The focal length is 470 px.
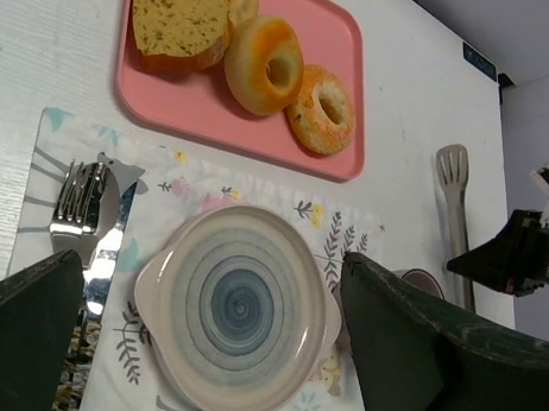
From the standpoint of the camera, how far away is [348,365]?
50.2cm

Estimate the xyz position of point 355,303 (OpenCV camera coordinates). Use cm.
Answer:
(2.3, 2.8, 13.5)

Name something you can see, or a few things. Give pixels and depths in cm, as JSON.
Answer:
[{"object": "plate", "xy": [238, 310], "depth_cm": 41.5}]

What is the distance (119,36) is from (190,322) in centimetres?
25.3

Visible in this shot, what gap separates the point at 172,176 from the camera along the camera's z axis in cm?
40.3

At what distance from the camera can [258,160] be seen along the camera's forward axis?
472 millimetres

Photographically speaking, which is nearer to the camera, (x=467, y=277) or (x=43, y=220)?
(x=43, y=220)

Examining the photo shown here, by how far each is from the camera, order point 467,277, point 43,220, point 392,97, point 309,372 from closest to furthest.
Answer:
point 43,220
point 309,372
point 467,277
point 392,97

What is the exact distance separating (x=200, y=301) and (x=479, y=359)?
0.337m

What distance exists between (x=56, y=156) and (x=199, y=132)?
128 millimetres

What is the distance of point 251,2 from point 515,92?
66.1cm

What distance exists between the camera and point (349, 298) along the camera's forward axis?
0.141 metres

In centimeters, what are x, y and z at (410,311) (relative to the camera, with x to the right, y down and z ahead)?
(2.8, 2.2, 9.8)

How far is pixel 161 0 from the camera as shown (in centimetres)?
38.8

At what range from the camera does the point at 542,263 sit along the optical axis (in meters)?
0.538

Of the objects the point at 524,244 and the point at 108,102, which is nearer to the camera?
the point at 108,102

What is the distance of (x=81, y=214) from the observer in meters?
0.329

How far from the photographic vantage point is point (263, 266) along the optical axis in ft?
1.449
